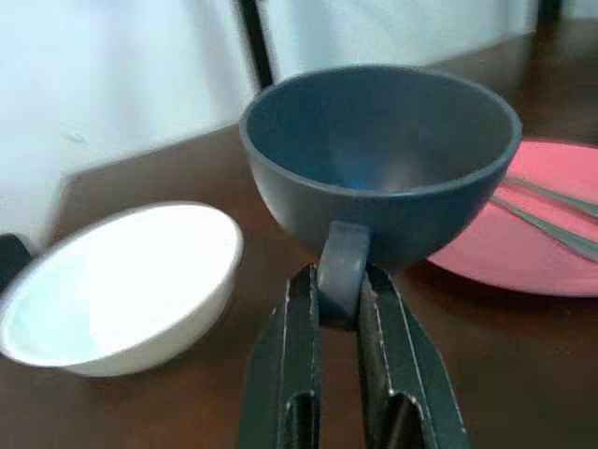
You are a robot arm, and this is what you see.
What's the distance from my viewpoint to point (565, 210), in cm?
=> 30.2 centimeters
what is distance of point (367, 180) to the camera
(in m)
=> 0.185 meters
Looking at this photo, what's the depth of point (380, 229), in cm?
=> 10.4 centimeters
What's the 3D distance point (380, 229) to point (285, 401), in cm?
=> 5.6 centimeters
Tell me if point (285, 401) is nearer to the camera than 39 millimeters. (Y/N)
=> N
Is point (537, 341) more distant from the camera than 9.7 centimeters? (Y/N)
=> Y
